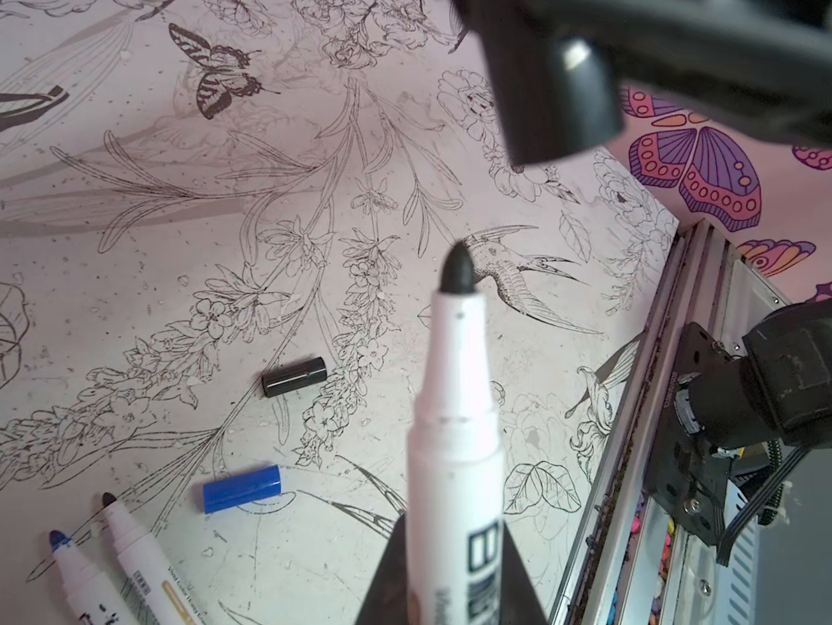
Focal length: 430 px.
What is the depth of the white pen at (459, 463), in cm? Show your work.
Physical span ≈ 1.2 cm
Endpoints: (407, 462), (504, 464)
Apparent span = √((504 - 407)² + (464 - 462)²) = 97 px
Distance = focal length · physical span / apparent span = 430 · 1.2 / 97 = 5.3 cm
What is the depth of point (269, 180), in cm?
30.8
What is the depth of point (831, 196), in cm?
51.2
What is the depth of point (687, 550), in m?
0.33
